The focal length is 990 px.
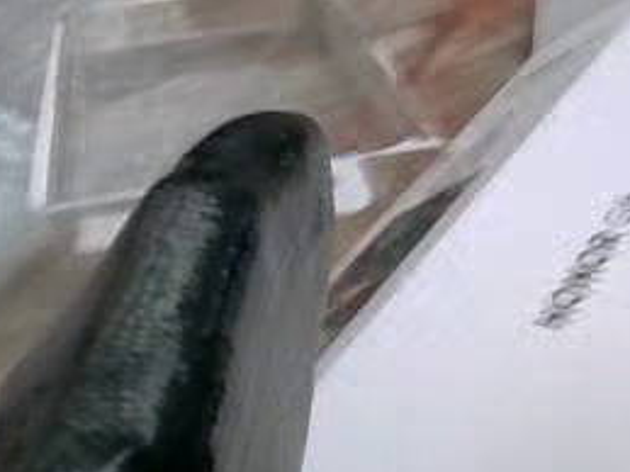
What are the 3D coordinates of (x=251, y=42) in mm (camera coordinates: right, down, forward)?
(-24, -75, 390)

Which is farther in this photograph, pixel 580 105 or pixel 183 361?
pixel 580 105

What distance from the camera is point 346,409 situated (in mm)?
155

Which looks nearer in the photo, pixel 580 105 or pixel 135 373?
pixel 135 373

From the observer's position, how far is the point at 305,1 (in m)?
0.407

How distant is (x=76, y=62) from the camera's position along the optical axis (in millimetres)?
411

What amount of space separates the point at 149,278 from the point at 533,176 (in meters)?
0.143

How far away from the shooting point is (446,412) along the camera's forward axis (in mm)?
148

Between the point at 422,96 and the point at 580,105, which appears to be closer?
the point at 580,105

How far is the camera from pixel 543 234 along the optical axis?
0.589 feet

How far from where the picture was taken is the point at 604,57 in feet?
0.760

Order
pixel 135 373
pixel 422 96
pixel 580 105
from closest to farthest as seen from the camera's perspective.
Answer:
pixel 135 373
pixel 580 105
pixel 422 96

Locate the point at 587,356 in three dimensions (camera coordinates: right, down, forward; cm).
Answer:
(4.2, 1.9, 15.0)

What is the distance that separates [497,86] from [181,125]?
4.17 inches

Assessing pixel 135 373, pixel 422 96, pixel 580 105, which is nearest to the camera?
pixel 135 373

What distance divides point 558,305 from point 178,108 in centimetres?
21.8

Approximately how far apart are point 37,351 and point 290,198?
2.5 cm

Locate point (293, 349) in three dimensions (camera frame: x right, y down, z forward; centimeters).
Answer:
(-0.2, 0.9, 8.2)

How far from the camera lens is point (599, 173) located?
19.2 cm

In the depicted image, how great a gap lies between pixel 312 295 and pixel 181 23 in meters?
0.332

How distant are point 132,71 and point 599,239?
259mm

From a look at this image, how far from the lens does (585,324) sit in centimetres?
15.6

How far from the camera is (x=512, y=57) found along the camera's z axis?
0.330 m
